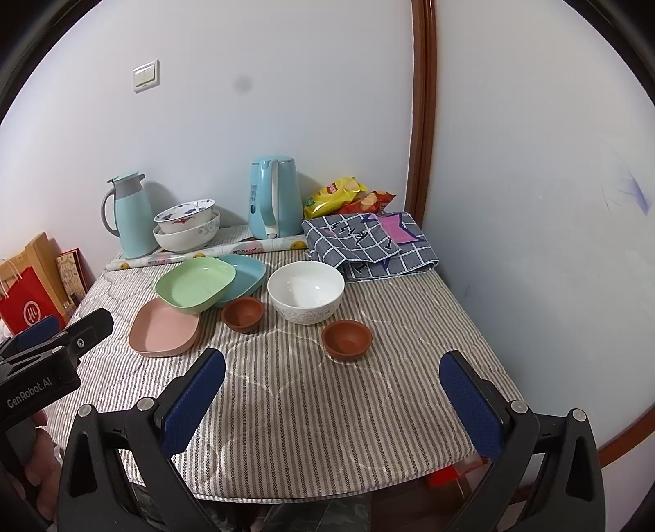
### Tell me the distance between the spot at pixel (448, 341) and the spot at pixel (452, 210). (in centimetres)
approx 39.7 centimetres

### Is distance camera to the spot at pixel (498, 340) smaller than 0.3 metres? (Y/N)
N

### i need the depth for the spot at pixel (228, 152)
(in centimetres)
The camera is 60.4 centimetres from the spot at pixel (228, 152).

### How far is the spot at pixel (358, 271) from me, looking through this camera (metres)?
About 0.506 metres from the camera.

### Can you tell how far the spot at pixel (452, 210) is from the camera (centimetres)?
The depth is 61.1 centimetres.

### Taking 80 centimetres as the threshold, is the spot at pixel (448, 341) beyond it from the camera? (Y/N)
N

